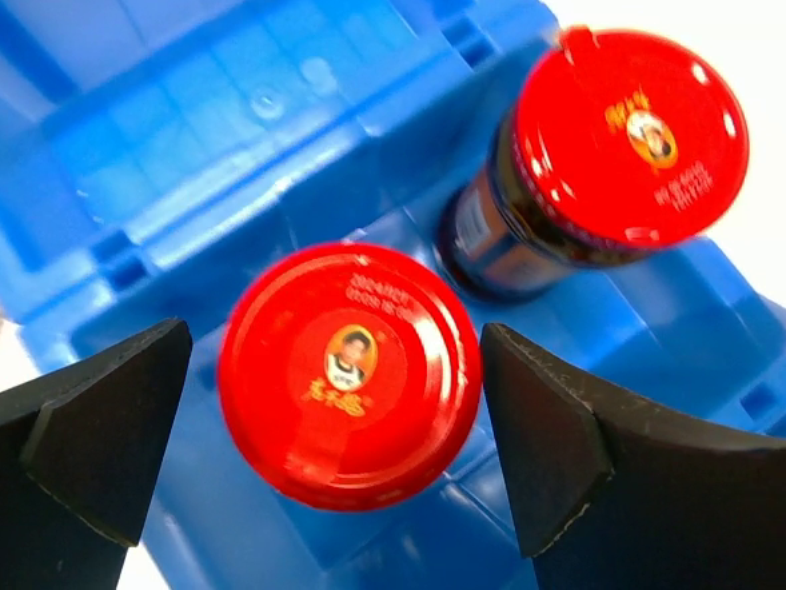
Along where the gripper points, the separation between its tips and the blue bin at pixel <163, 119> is 6.4in.
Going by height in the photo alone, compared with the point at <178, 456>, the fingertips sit higher.
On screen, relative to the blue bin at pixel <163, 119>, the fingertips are lower.
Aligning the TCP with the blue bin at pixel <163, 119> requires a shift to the left.
